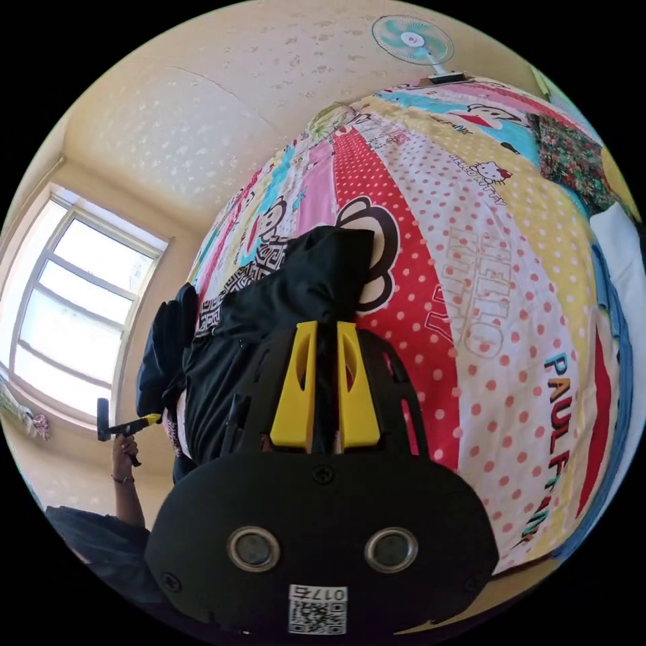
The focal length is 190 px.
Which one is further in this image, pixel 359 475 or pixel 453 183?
pixel 453 183

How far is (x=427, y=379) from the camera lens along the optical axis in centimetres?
13.3

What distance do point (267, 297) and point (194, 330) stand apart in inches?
17.73

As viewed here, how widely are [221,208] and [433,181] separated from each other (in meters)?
1.863

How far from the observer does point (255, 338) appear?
28.5 centimetres

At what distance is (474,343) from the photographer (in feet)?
0.395

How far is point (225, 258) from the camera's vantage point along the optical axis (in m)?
0.614

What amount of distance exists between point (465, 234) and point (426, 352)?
0.134 meters

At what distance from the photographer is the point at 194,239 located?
61.37 inches

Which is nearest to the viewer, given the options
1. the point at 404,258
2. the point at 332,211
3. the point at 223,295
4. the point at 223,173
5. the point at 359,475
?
the point at 359,475

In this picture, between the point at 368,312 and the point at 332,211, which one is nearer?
the point at 368,312

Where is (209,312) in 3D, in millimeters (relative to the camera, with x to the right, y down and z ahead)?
(-286, -44, 430)

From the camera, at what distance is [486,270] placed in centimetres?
12.9

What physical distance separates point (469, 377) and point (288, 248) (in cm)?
33.0

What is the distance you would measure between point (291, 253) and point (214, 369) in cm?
27.9

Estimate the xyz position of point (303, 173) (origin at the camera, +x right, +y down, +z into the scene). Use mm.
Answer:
(-61, -504, 487)

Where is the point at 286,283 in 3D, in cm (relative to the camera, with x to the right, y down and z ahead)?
(-5.5, -7.1, 28.3)

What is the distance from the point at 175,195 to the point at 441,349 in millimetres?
2191

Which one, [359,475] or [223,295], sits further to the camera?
[223,295]

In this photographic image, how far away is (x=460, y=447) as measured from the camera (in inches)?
3.82

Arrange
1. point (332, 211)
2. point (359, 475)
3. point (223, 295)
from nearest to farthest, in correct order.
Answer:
1. point (359, 475)
2. point (332, 211)
3. point (223, 295)

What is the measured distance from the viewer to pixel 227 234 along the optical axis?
772 mm

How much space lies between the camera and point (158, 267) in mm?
1279
